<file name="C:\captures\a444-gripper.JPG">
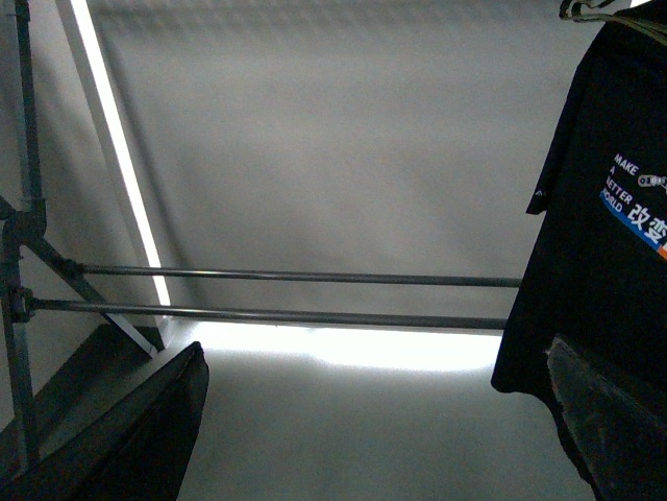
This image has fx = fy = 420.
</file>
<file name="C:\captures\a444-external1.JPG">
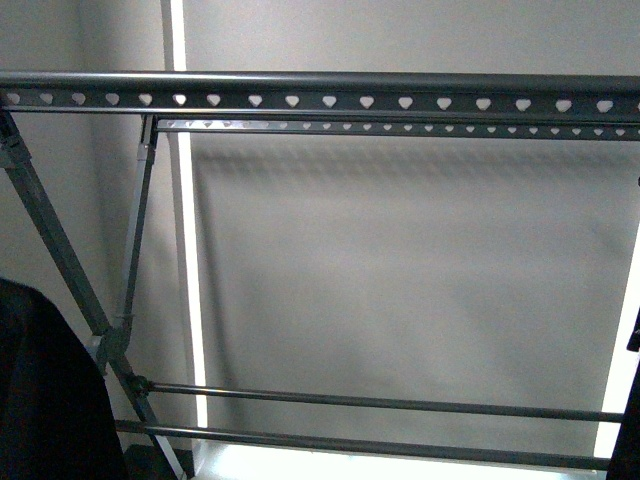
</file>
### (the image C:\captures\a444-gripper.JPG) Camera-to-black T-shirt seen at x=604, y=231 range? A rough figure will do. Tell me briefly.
Somewhere near 68 cm.

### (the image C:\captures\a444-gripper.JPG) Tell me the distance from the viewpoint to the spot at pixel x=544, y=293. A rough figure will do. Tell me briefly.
Maybe 79 cm.

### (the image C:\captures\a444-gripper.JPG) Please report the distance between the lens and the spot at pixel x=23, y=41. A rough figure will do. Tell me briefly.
Looks like 94 cm.

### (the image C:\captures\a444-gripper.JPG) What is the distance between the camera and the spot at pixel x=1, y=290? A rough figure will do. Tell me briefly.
The spot at pixel x=1, y=290 sits about 101 cm away.

